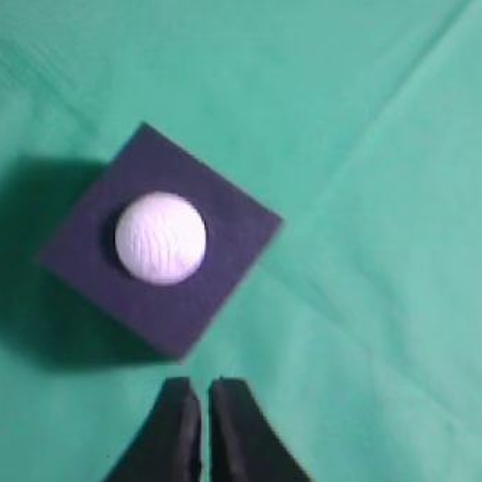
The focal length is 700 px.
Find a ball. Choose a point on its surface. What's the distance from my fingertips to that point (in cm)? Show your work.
Where the fingertips would meet: at (197, 372), depth ≈ 12.1 cm
Ball: at (158, 236), depth ≈ 30.7 cm
Forward = object depth − fingertip depth = 30.7 − 12.1 = 18.6 cm
Right of the fingertips ≈ -1.9 cm
Down from the fingertips ≈ -2.0 cm
Distance = √(forward² + right² + down²) = √(18.6² + (-1.9)² + (-2.0)²) = 18.8 cm
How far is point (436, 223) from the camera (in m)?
0.409
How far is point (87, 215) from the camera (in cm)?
32.3
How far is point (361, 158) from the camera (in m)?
0.416
